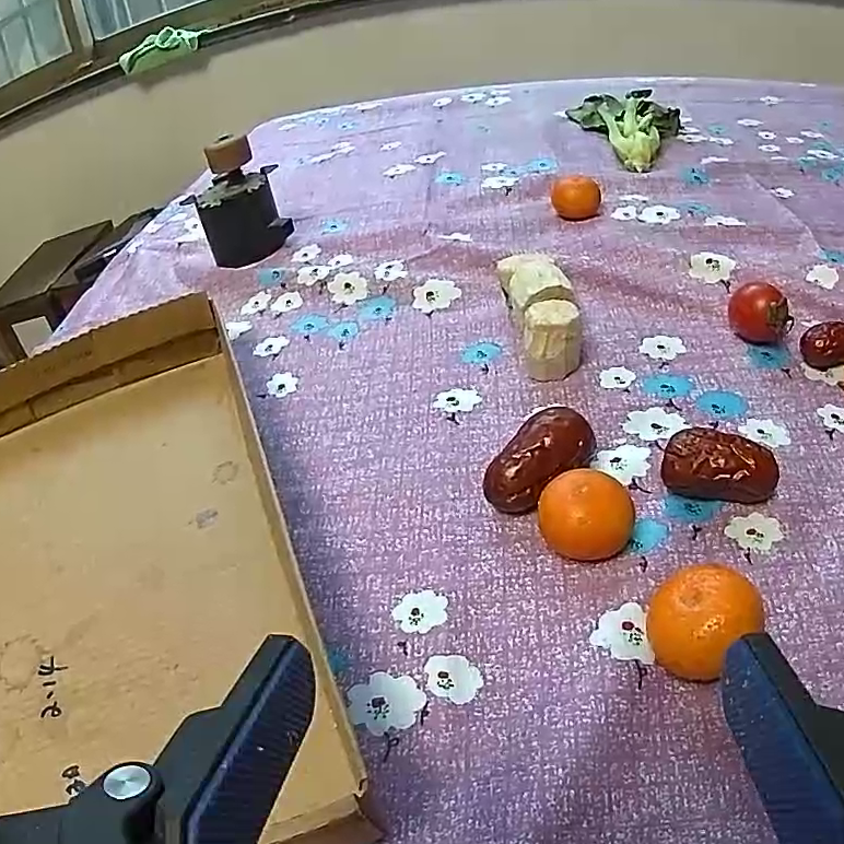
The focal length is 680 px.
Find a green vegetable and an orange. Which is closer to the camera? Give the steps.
Green vegetable: pixel (637, 126), depth ~ 50.6 cm
Orange: pixel (704, 605), depth ~ 18.9 cm
Depths: 18.9 < 50.6
Closer: orange
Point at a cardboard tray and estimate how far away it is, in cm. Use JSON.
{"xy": [79, 565], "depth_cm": 24.4}
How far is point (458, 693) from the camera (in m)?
0.205
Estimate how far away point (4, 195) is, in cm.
134.5
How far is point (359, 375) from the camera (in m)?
0.333
